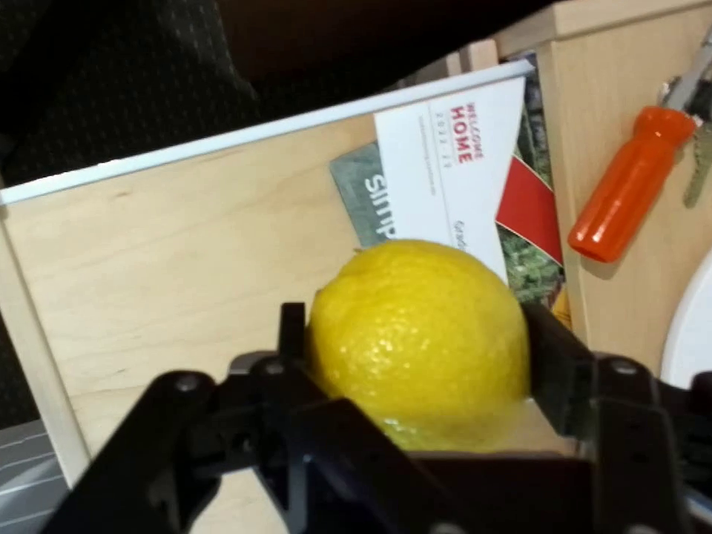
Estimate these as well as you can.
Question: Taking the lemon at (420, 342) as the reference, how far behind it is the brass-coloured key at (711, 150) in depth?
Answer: Roughly 0.199 m

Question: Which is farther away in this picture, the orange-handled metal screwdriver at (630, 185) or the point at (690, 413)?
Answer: The orange-handled metal screwdriver at (630, 185)

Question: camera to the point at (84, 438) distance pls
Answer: Roughly 0.350 m

